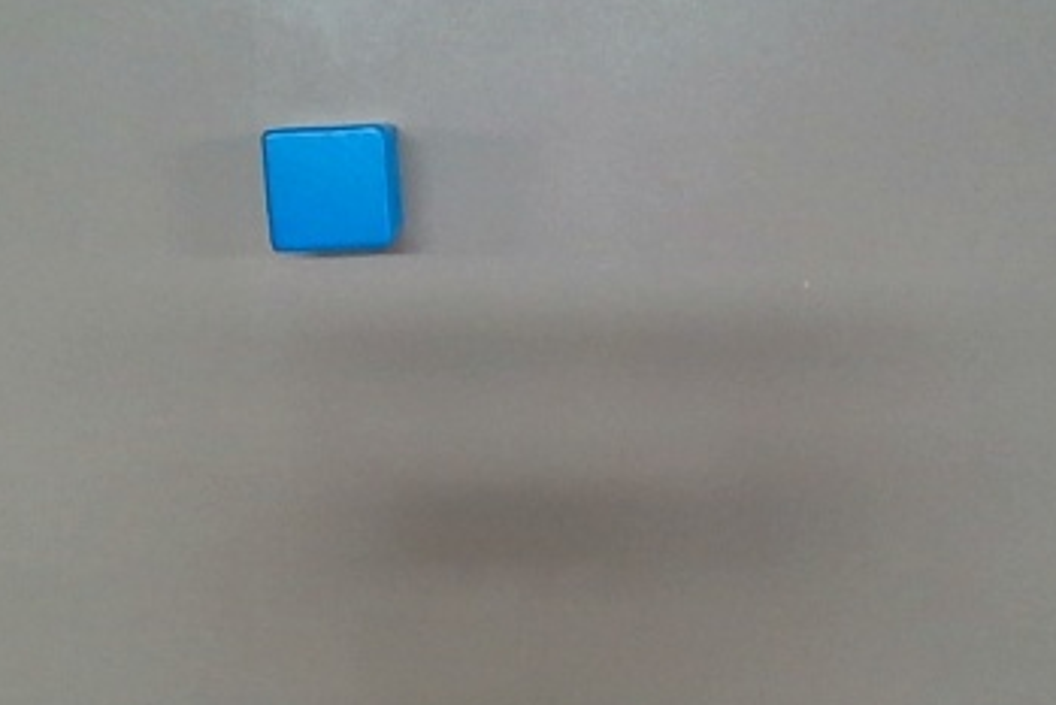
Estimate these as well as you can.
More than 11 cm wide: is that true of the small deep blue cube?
No.
